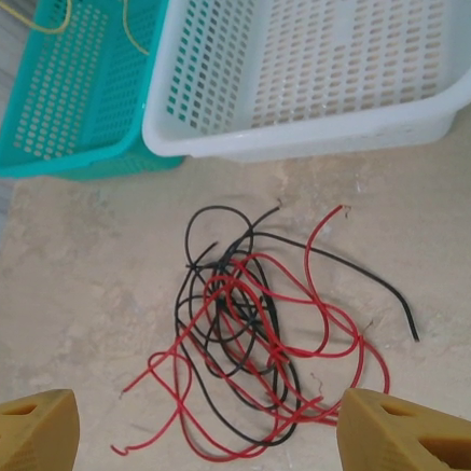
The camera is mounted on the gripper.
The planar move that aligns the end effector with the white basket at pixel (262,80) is 0.054 m to the right and 0.038 m up.
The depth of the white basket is 0.441 m.
